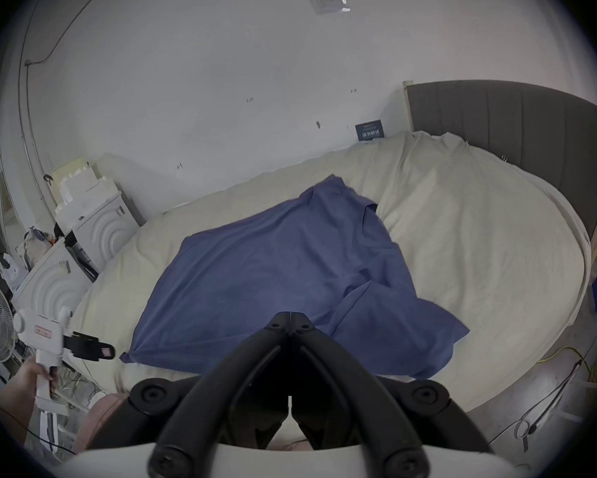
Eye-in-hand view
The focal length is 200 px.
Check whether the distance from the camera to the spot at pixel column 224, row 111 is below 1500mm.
Yes.
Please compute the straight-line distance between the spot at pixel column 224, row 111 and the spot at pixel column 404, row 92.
1126mm.
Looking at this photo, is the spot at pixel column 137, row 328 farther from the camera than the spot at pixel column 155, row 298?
No.
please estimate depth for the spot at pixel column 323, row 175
755mm.
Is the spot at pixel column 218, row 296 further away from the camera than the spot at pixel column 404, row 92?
No.
